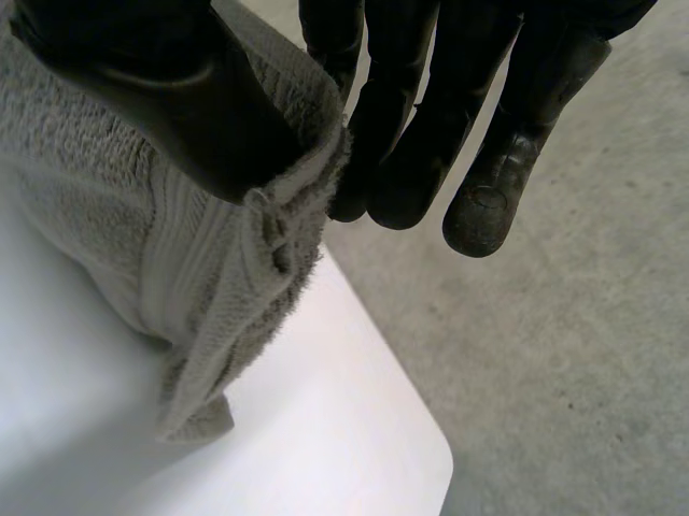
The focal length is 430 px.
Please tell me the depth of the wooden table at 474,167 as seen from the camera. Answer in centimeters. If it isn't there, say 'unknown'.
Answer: unknown
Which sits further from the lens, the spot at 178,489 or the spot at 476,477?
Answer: The spot at 476,477 is the farther one.
